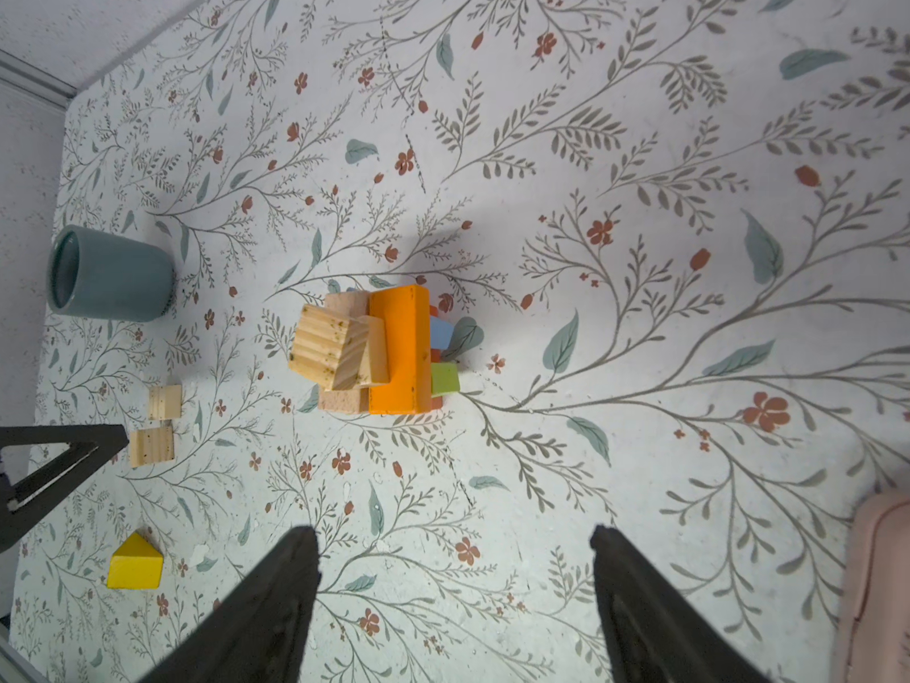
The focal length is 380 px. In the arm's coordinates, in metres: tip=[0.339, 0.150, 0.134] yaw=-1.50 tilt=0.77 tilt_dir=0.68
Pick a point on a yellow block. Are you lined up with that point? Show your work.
Yellow block: pixel (135, 570)
Spot straight below the gripper: (563, 465)
Gap right in the picture ≈ -0.389 m
Gap up in the picture ≈ -0.116 m
Picture right, in the arm's axes = (cos(yaw), sin(yaw)) = (cos(-1.50), sin(-1.50)) = (0.071, -0.997)
Picture up, in the arm's axes = (-sin(yaw), cos(yaw)) = (0.997, 0.071)
Move = gap right × picture right + gap up × picture up = -0.389 × (0.071, -0.997) + (-0.116) × (0.997, 0.071) = (-0.143, 0.380) m
Goal = tip + move = (0.339, 0.150) + (-0.143, 0.380) = (0.196, 0.530) m
Distance to move = √((-0.143)² + 0.380²) = 0.406 m
Lined up (within 0.02 m)? 0.406 ≥ 0.02, so no
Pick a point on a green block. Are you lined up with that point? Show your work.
Green block: pixel (446, 371)
Spot straight below the gripper: (563, 465)
Gap right in the picture ≈ -0.053 m
Gap up in the picture ≈ 0.046 m
Picture right, in the arm's axes = (cos(yaw), sin(yaw)) = (cos(-1.50), sin(-1.50)) = (0.071, -0.997)
Picture up, in the arm's axes = (-sin(yaw), cos(yaw)) = (0.997, 0.071)
Move = gap right × picture right + gap up × picture up = -0.053 × (0.071, -0.997) + 0.046 × (0.997, 0.071) = (0.042, 0.056) m
Goal = tip + move = (0.339, 0.150) + (0.042, 0.056) = (0.381, 0.206) m
Distance to move = √(0.042² + 0.056²) = 0.070 m
Lined up (within 0.02 m)? 0.070 ≥ 0.02, so no
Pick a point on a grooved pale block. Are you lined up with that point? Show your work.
Grooved pale block: pixel (329, 342)
Spot straight below the gripper: (563, 465)
Gap right in the picture ≈ -0.076 m
Gap up in the picture ≈ 0.056 m
Picture right, in the arm's axes = (cos(yaw), sin(yaw)) = (cos(-1.50), sin(-1.50)) = (0.071, -0.997)
Picture up, in the arm's axes = (-sin(yaw), cos(yaw)) = (0.997, 0.071)
Move = gap right × picture right + gap up × picture up = -0.076 × (0.071, -0.997) + 0.056 × (0.997, 0.071) = (0.050, 0.080) m
Goal = tip + move = (0.339, 0.150) + (0.050, 0.080) = (0.389, 0.230) m
Distance to move = √(0.050² + 0.080²) = 0.094 m
Lined up (within 0.02 m)? 0.094 ≥ 0.02, so no
